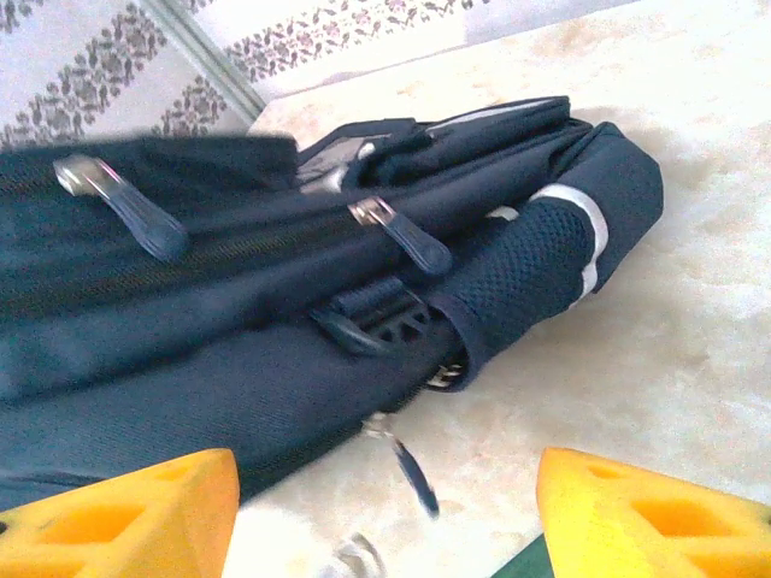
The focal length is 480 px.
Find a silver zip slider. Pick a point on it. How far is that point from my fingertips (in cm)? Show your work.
Where the fingertips would meet: pixel (388, 473), depth ≈ 9.3 cm
Silver zip slider: pixel (84, 175), depth ≈ 15.3 cm
Ahead = object depth - fingertip depth = 15.3 - 9.3 = 6.0 cm
Right of the fingertips ≈ -9.9 cm
Down from the fingertips ≈ -7.4 cm
Total distance = sqrt(ahead^2 + right^2 + down^2) = sqrt(6.0^2 + (-9.9)^2 + (-7.4)^2) = 13.7 cm
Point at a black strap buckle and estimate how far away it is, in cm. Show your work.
Location: (394, 318)
Edges: (337, 341), (415, 295)
Apparent size = sqrt((415 - 337)^2 + (341 - 295)^2) = 91 px
Actual size ≈ 3.5 cm
Depth = focal length * actual size / apparent size = 480 * 3.5 / 91 = 18.5 cm
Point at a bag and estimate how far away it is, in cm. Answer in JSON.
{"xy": [249, 295], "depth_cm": 16.1}
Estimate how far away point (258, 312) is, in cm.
16.4
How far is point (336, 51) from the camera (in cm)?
67.6
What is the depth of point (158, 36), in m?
0.756
